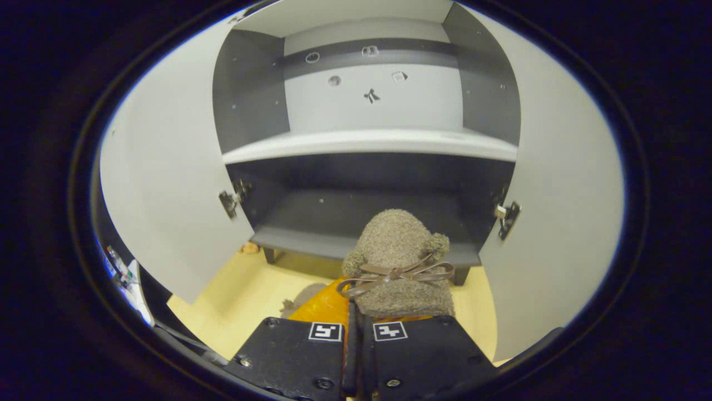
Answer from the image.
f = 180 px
What's the camera depth reading for the cabinet seen at column 367, row 145?
In this image, the depth of the cabinet seen at column 367, row 145 is roughly 17.8 cm.
what is distance of the point at column 476, row 196 to the camera
The scene depth at the point at column 476, row 196 is 29.0 cm.
does the point at column 427, row 321 exceed 3 cm in distance from the camera
True or false?
True
the point at column 261, row 265 further from lens than the point at column 492, row 203
True or false?
True
